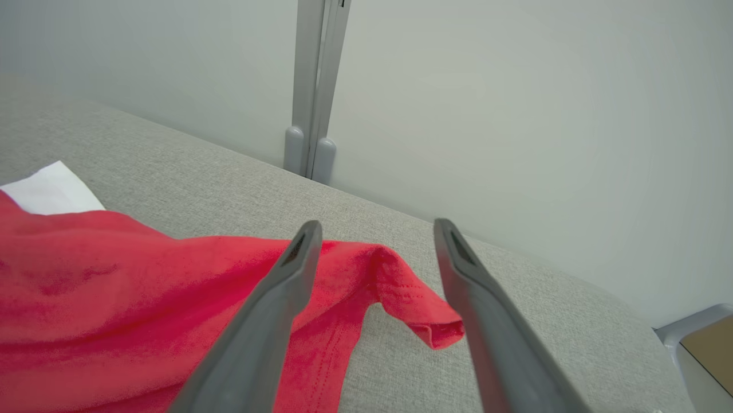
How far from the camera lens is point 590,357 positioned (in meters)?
0.243

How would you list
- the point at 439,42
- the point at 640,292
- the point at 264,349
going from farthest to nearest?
the point at 640,292
the point at 439,42
the point at 264,349

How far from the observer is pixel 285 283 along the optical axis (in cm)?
8.0

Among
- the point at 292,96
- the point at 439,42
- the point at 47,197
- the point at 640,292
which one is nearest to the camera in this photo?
the point at 47,197

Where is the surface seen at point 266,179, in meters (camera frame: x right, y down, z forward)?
(-0.102, -0.025, 0.295)

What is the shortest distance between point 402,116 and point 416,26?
137 millimetres

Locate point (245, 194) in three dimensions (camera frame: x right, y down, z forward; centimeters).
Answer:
(-11.2, -0.9, 26.7)

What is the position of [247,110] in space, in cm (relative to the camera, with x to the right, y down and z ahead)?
(-23.7, -18.9, 57.0)

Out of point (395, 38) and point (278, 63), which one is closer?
point (395, 38)

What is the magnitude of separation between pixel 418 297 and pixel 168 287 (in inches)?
5.24

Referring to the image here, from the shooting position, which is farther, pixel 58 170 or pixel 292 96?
pixel 292 96

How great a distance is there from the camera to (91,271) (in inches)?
5.61

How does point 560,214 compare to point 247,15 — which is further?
point 560,214

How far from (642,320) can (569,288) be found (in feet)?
0.350

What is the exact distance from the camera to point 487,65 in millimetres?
405

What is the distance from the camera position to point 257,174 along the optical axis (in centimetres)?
29.7

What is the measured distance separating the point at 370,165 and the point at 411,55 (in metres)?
0.220

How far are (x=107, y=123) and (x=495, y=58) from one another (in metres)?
0.484

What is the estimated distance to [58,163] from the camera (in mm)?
230

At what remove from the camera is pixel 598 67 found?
0.368 m

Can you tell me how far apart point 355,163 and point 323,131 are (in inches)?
3.58

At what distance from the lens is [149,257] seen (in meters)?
0.150

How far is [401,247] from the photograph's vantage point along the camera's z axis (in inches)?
10.77
